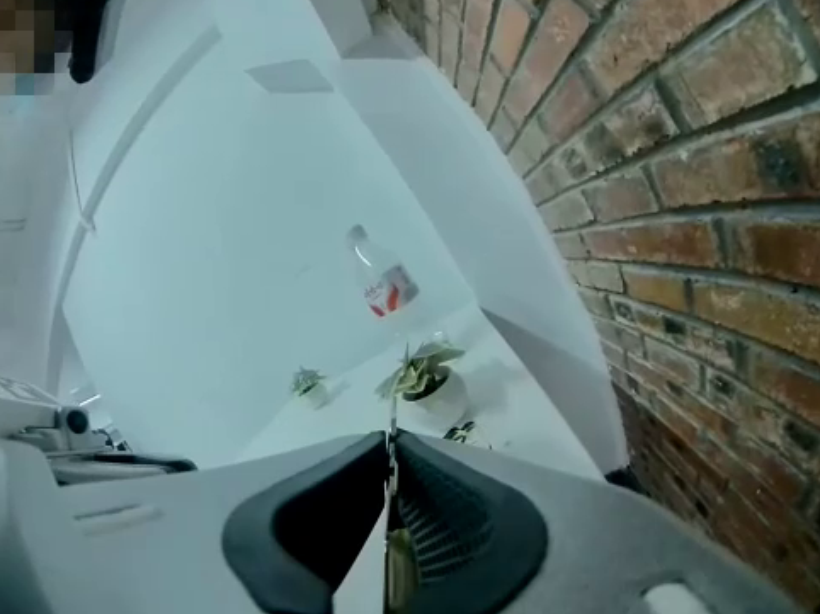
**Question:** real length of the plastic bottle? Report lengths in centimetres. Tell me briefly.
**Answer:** The estimate for the length of the plastic bottle is 12.1 cm.

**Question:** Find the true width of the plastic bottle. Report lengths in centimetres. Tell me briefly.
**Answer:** The width across the plastic bottle works out to 5.6 cm.

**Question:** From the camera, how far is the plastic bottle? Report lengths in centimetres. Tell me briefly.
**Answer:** The plastic bottle lies at roughly 31.3 cm from the camera.

